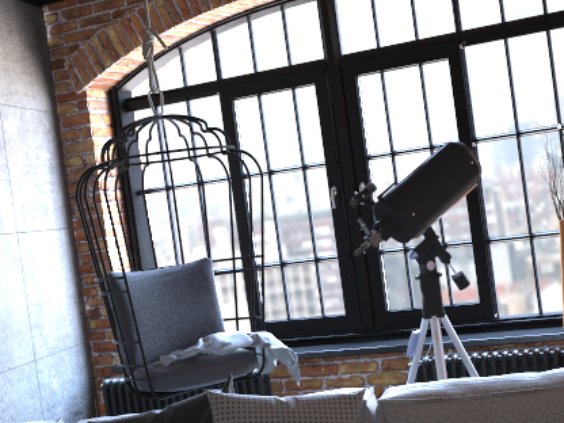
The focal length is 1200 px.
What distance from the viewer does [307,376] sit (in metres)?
6.38

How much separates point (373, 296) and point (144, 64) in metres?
1.92

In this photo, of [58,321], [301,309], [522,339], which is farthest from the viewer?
[301,309]

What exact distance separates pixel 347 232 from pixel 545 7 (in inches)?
62.1

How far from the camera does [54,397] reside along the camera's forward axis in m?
6.44

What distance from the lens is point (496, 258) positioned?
4374 centimetres

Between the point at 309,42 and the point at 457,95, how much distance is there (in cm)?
3899

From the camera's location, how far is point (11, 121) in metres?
6.40

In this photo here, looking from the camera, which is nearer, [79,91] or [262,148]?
[79,91]

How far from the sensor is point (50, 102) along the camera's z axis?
6.98 m

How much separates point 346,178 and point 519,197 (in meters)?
37.9

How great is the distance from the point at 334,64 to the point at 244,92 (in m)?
0.58

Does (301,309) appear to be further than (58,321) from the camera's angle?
Yes

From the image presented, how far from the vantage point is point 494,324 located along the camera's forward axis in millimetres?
6077

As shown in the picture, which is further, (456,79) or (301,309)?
(301,309)

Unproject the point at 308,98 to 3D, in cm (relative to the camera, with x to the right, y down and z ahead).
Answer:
(99, -419, 4476)

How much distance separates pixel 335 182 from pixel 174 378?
1998mm

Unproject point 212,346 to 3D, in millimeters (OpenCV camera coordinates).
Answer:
(-286, 555, 4934)

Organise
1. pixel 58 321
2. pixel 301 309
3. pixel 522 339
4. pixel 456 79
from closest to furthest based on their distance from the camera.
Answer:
1. pixel 522 339
2. pixel 456 79
3. pixel 58 321
4. pixel 301 309

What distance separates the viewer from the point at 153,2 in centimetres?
664

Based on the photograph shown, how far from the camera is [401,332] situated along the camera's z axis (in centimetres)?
633

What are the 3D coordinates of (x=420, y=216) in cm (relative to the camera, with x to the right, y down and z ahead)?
(59, 2, 506)

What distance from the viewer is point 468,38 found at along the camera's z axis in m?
6.13
